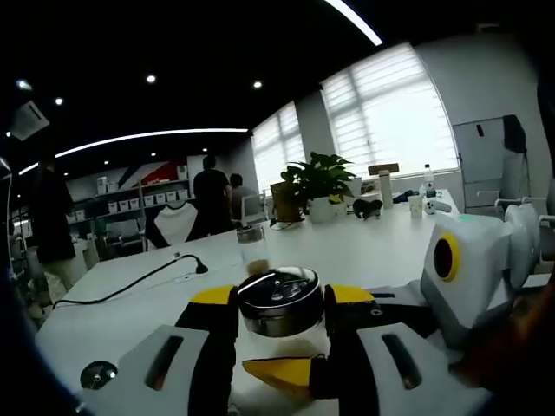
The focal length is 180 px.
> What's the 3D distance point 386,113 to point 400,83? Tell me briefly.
~49 cm
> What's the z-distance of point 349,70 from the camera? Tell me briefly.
Roughly 204 cm from the viewpoint.
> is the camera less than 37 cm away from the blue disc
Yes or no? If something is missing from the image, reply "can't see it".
can't see it
